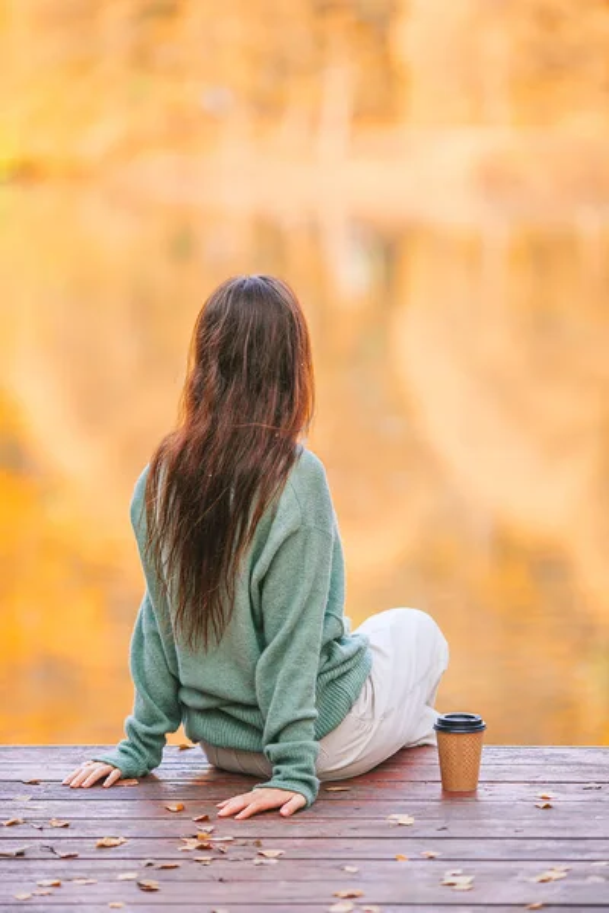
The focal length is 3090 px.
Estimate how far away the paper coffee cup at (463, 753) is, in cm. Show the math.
Edge pixels: (460, 713), (460, 795)
True span ≈ 12.6 cm
Span in the image = 795 − 713 = 82 px
Depth = focal length × true span / span in the image = 3090 × 12.6 / 82 = 474.8 cm
